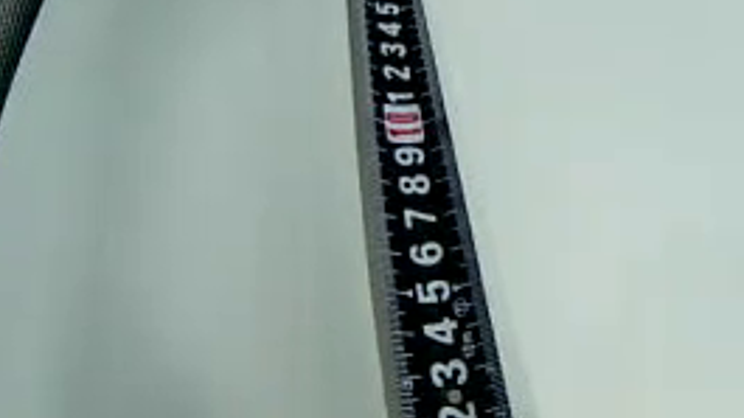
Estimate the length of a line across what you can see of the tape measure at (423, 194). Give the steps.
Real size: about 2.4 cm
Edges: (369, 207), (459, 187)
Size in pixels = sqrt((459 - 369)^2 + (207 - 187)^2) = 92 px
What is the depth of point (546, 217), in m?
0.159
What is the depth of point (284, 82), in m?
0.189
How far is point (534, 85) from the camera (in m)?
0.182
